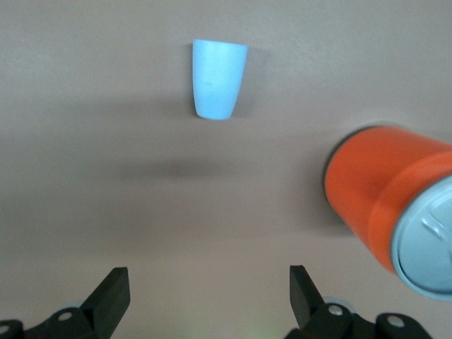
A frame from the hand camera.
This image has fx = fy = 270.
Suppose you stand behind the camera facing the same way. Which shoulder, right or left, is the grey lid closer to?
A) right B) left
A)
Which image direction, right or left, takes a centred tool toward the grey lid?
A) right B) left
A)
